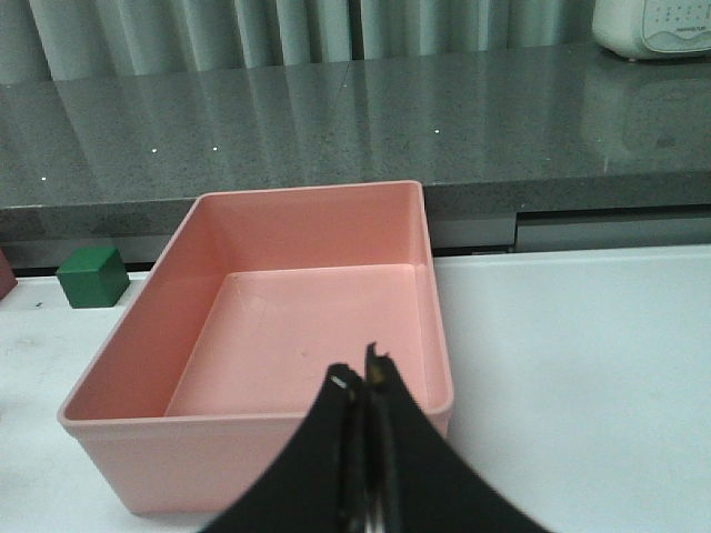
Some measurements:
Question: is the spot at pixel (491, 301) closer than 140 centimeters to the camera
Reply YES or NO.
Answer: YES

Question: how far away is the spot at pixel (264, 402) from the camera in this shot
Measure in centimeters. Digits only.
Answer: 45.5

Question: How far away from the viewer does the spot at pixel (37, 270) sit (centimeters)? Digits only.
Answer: 67.1

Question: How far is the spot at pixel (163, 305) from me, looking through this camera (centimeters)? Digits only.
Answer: 46.9

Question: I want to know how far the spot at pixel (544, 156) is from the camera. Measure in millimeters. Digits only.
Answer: 625

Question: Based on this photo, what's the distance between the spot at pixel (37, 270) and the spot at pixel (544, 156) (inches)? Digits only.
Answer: 24.3

